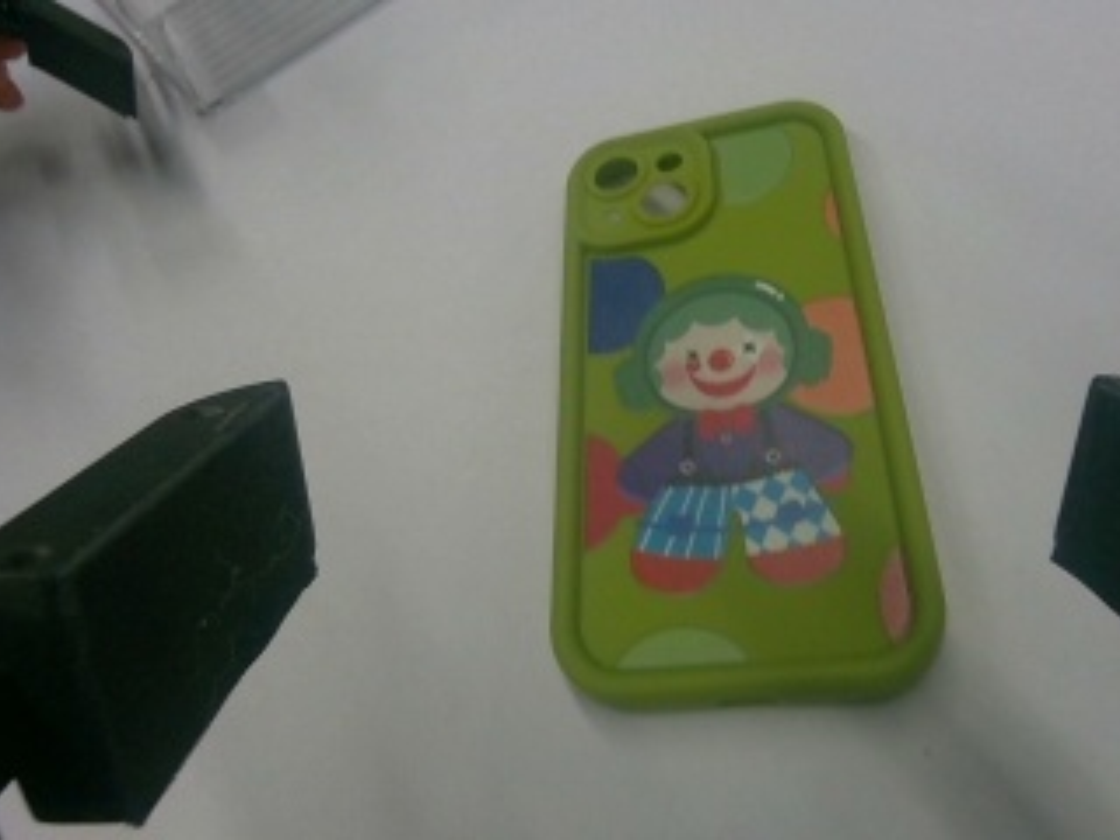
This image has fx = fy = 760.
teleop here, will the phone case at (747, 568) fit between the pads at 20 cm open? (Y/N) Y
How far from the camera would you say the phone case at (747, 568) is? 14.9 cm
